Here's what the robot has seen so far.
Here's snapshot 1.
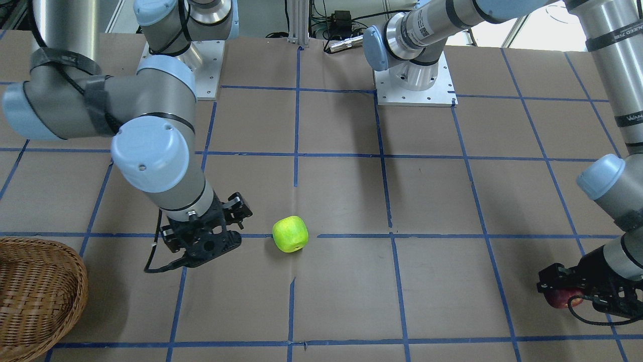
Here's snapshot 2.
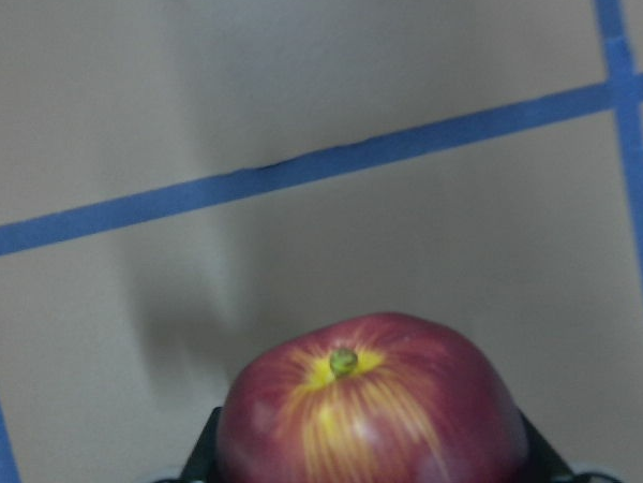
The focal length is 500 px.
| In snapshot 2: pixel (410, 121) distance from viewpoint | 17.7 centimetres |
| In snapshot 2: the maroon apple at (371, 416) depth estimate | 11.9 centimetres |
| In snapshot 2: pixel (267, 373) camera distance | 13.9 centimetres |
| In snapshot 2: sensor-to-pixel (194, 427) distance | 18.2 centimetres |
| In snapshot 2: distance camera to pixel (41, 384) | 17.9 centimetres |
